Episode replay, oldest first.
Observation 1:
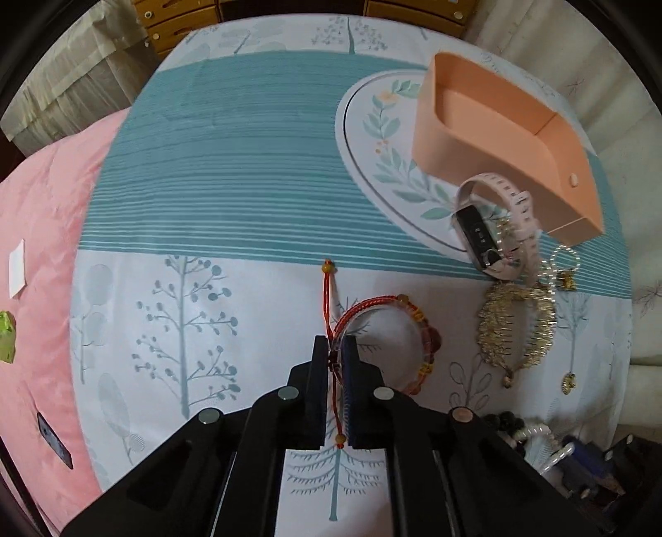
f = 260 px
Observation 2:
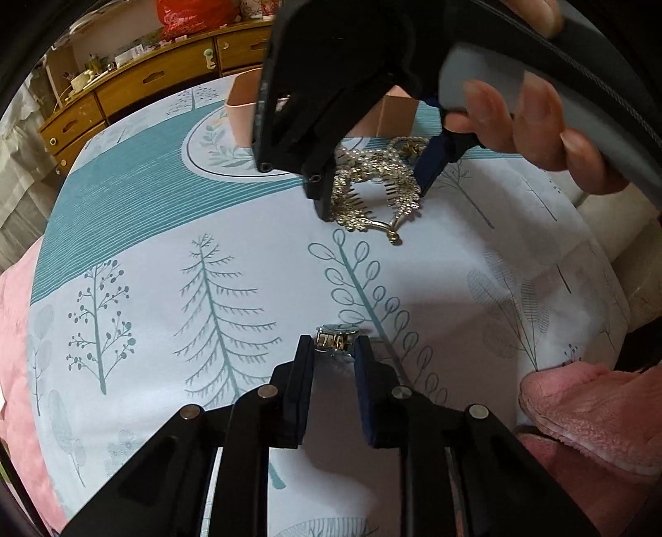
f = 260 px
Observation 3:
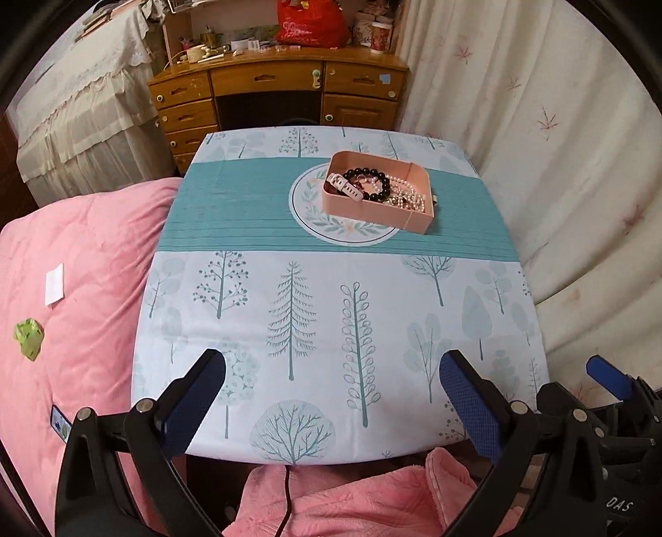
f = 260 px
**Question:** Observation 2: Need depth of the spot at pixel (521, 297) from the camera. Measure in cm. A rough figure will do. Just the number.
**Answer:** 15

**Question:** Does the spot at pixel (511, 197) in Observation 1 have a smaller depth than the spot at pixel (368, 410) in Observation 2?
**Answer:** No.

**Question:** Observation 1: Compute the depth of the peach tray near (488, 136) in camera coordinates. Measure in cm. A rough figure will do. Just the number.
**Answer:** 17

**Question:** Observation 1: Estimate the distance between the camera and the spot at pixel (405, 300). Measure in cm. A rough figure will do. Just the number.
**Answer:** 14

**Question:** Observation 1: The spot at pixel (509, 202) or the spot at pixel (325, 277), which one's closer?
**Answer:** spot at pixel (509, 202)

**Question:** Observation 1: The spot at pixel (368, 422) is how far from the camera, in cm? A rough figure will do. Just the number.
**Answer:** 7

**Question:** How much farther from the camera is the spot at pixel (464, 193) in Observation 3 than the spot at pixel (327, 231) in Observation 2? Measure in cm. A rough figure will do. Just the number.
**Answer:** 30

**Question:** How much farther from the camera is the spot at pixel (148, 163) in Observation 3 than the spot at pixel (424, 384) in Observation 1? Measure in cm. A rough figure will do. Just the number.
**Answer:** 88

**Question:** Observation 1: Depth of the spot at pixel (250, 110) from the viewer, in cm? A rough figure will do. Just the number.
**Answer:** 17

